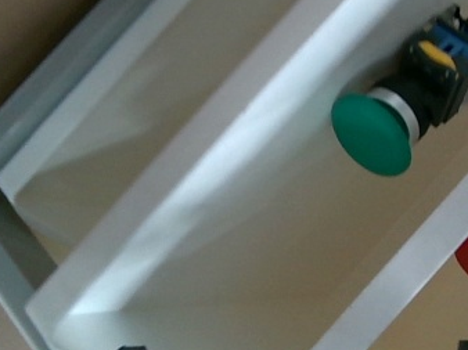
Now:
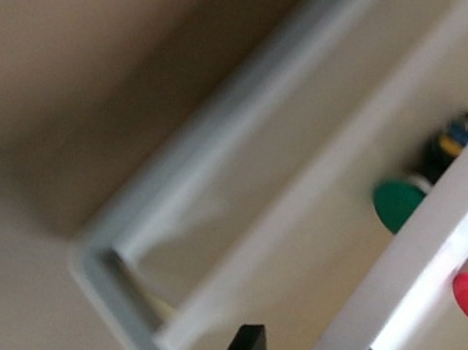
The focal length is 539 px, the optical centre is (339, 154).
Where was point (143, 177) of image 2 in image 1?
[22, 83]
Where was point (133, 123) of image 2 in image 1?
out of view
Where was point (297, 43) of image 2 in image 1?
out of view
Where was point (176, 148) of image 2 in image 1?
[66, 43]
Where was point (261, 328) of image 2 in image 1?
on the gripper
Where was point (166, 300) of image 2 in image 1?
[60, 245]
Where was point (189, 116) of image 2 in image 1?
out of view
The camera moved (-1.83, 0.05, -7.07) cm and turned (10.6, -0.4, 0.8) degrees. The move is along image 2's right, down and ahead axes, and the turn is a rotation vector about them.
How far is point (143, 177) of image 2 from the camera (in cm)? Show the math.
Match in image 1: (22, 83)
Lens distortion: small
Without the rotation = (22, 83) rotated by (-10.6, 0.4, -0.8) degrees = (29, 188)
Disparity in x = 29 - 143 = -114 px
Pixels from centre = 29 - 339 = -310 px
Depth = (focal length × move right - pixels from centre × move ahead) / disparity = (539 × (-1.83) - (-310) × (-7.07)) / (-114) = (-986.37 - 2191.7) / (-114) = -3178.07 / (-114) = 27.9 cm
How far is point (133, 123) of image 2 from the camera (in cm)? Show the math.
Match in image 1: out of view, so can't triangulate
Depth ≈ 25.0 cm
